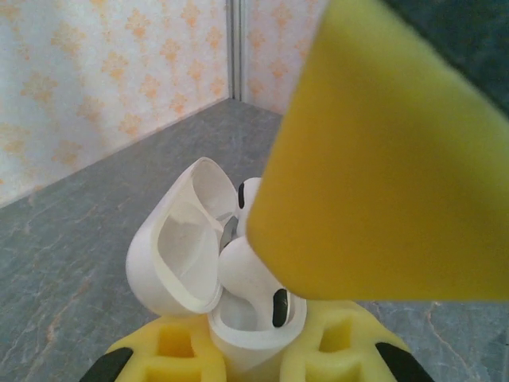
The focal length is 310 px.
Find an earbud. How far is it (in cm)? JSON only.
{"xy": [244, 276], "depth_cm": 6.3}
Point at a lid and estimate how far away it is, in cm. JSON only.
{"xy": [173, 250], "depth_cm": 6.3}
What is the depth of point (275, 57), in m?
0.80
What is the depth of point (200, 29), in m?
0.74
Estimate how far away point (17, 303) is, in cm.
38.5
